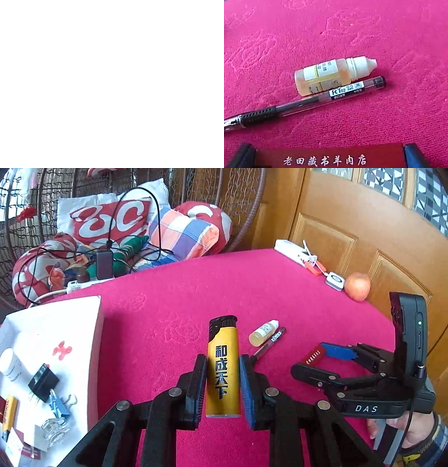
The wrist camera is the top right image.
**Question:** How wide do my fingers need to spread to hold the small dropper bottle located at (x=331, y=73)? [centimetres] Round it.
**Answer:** Approximately 2cm.

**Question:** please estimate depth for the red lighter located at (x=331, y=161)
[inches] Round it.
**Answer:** Approximately 4in.

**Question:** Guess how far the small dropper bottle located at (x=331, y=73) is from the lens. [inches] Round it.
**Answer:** Approximately 6in.

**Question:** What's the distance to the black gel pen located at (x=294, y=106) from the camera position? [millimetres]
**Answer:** Approximately 162mm.

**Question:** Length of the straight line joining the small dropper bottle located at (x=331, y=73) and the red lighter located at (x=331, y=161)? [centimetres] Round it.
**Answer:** Approximately 7cm.

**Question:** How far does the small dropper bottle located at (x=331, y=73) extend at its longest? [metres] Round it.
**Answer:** Approximately 0.06m.

